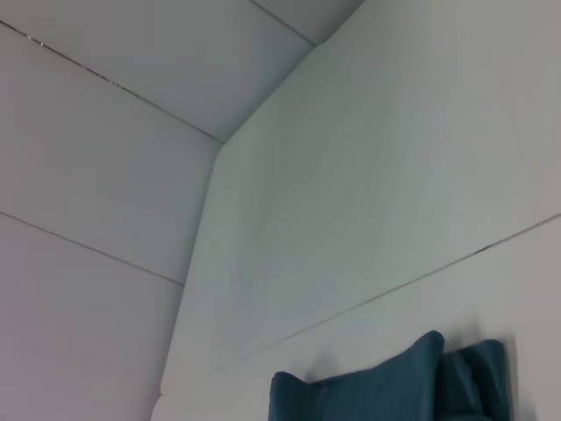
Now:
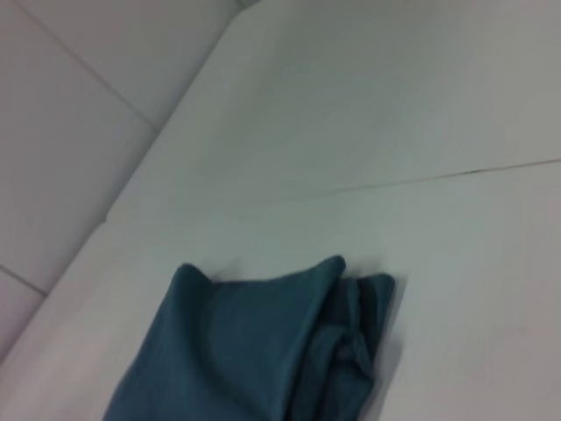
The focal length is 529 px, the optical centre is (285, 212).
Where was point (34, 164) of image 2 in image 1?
[78, 366]
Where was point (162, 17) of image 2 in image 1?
[152, 183]
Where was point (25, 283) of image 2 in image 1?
out of view
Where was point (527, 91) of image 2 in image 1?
[505, 151]
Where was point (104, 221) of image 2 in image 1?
[160, 394]
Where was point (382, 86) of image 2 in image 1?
[369, 183]
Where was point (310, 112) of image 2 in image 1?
[313, 227]
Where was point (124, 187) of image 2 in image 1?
[168, 353]
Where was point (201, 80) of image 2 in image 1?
[205, 224]
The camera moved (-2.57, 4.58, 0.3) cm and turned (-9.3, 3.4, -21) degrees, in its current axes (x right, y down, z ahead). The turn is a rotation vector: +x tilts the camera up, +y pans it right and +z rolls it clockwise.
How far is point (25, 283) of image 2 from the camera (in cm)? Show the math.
Match in image 1: out of view, so can't triangulate
Depth by eye ≈ 90.5 cm
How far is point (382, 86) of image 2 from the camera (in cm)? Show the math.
Match in image 1: (369, 183)
Lens distortion: small
With the camera's turn undone = (369, 183) rotated by (9.3, -3.4, 21) degrees = (359, 125)
Disparity in y = 125 - 86 = 39 px
Pixels from centre = 125 - 212 = -87 px
Depth = (focal length × move down - pixels from centre × move ahead) / disparity = (529 × 4.58 - (-87) × 0.3) / 39 = (2422.82 - (-26.1)) / 39 = 2448.92 / 39 = 62.8 cm
